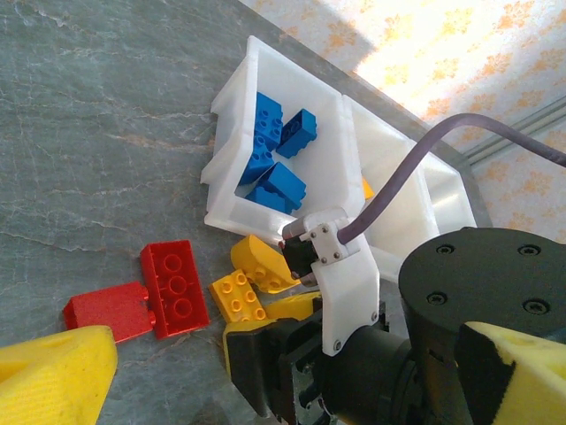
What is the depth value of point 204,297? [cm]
I'd say 27.3 centimetres.
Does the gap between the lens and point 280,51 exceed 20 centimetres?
yep
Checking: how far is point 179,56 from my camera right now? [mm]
I'd estimate 371 millimetres.
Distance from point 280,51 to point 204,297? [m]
About 0.385 metres.
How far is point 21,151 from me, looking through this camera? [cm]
That's 23.6 centimetres.
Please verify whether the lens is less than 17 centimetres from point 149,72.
nope
